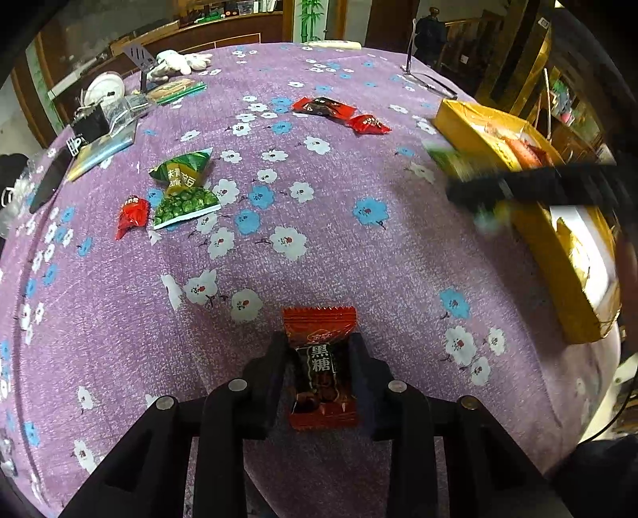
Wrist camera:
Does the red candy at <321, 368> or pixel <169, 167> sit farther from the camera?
Pixel <169, 167>.
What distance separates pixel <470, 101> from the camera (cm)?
33.5 centimetres.
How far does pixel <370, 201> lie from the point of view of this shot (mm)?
175 millimetres.
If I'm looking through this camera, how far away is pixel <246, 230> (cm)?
15.4 centimetres.
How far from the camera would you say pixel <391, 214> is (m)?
0.171 metres.
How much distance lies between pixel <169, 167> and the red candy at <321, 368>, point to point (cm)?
15.7 centimetres.
